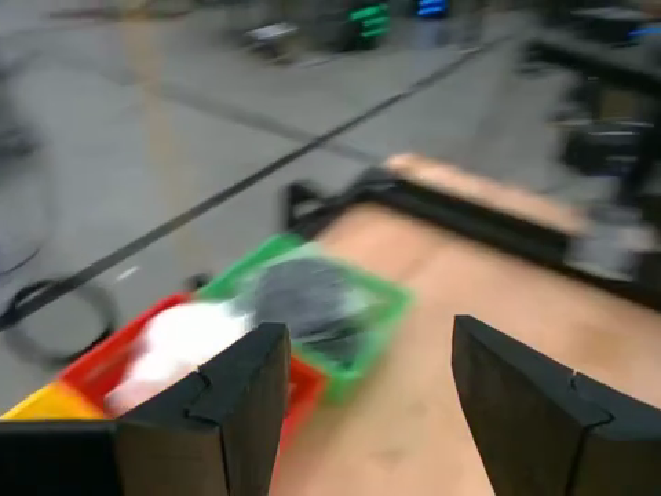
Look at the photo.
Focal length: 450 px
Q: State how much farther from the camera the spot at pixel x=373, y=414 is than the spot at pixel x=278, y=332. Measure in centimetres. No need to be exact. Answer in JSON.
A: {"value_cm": 27}
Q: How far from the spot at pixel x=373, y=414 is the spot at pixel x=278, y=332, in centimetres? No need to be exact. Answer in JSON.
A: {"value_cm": 30}
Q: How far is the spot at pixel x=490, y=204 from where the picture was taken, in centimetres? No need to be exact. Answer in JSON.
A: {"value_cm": 61}
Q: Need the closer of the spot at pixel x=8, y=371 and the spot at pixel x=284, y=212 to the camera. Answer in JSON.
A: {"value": "spot at pixel x=284, y=212"}
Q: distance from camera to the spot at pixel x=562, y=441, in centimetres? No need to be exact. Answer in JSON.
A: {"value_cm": 6}
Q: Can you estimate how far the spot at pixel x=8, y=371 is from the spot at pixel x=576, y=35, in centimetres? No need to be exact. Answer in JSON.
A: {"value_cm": 174}
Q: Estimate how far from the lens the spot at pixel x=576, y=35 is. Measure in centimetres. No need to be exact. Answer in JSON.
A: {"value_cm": 96}
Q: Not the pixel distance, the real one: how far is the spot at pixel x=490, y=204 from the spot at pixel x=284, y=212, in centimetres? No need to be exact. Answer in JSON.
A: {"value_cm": 28}
